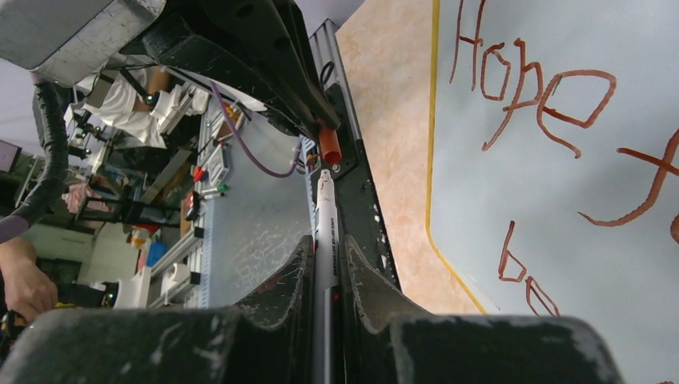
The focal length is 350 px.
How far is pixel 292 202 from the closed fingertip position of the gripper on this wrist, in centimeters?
47.8

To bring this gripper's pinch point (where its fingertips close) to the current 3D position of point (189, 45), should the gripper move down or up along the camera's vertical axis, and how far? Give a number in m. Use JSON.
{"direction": "up", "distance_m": 0.080}

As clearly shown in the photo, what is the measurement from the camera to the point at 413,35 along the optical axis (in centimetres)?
53.5

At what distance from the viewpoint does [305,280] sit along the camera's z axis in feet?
0.306

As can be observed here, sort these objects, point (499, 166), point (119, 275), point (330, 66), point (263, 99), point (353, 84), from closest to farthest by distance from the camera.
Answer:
point (263, 99) < point (499, 166) < point (353, 84) < point (330, 66) < point (119, 275)

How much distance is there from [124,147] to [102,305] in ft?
7.204

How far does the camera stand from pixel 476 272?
29.8 cm

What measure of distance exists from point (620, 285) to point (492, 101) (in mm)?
115

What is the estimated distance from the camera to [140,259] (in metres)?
3.748

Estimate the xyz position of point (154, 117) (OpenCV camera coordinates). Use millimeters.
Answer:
(-762, -319, 1416)

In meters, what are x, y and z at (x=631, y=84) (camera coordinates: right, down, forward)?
(0.110, -0.041, 0.129)

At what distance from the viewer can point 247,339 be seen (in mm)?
32

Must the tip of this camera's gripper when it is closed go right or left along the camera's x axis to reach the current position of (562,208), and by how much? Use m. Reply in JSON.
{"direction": "right", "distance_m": 0.121}

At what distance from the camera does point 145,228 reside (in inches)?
137.09

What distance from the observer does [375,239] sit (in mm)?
461

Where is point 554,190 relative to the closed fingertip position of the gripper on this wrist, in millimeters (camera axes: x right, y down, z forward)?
(118, -23, 33)

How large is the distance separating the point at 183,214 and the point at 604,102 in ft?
3.347

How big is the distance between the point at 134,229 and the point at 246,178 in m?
3.758

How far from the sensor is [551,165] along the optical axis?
0.585ft

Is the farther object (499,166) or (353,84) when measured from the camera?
(353,84)

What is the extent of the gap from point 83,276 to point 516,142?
5.613 metres

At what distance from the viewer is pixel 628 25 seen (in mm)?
123

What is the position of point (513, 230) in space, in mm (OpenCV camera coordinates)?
(115, 23, 227)

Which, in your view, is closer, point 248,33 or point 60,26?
point 60,26

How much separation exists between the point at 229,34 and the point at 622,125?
0.165 m

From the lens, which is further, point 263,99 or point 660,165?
point 263,99

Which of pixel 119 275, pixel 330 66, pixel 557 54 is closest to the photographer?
pixel 557 54
